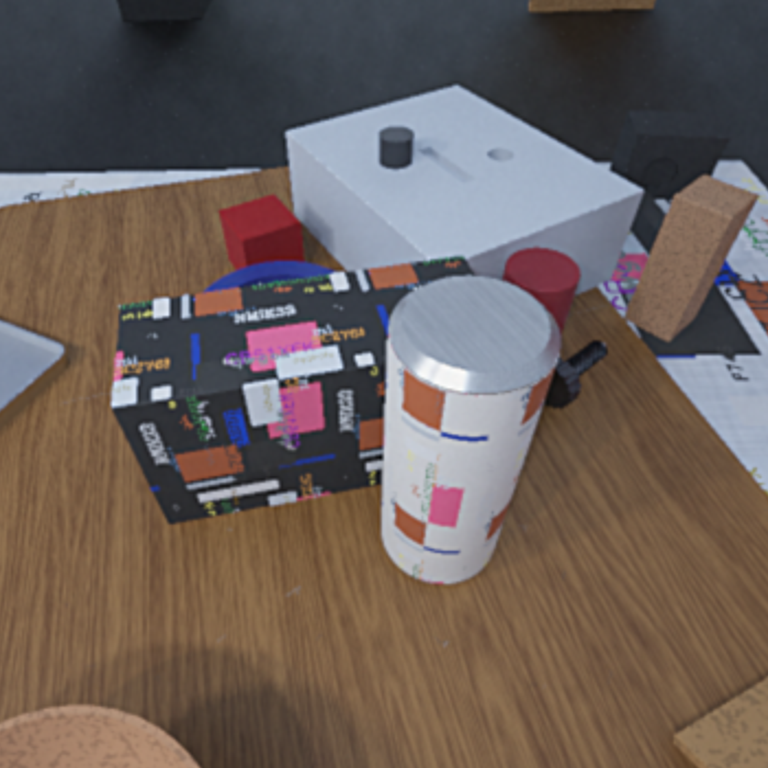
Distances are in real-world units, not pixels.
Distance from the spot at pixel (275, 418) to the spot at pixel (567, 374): 16.1 centimeters
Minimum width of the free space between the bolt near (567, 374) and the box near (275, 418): 4.1 centimeters
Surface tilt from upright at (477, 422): 0 degrees
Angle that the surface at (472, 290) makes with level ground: 0 degrees
